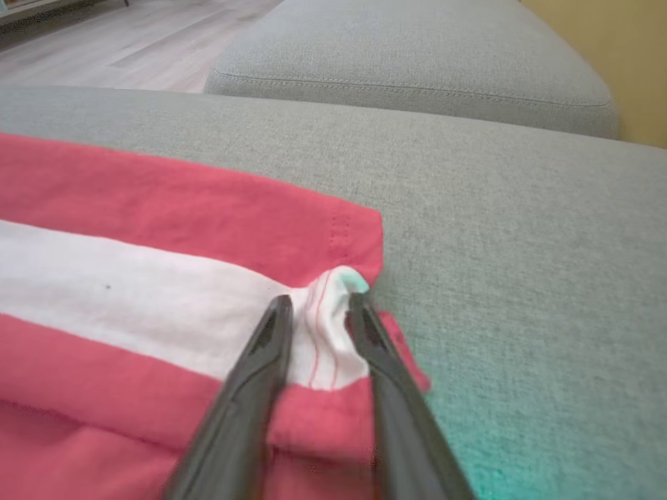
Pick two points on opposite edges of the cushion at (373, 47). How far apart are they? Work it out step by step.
Real size ≈ 48.5 cm
Edges: (245, 33), (595, 72)
Size in pixels = sqrt((595 - 245)^2 + (72 - 33)^2) = 352 px
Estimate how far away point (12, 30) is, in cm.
196.1
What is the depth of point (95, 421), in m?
0.082
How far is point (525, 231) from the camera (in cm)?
15.6
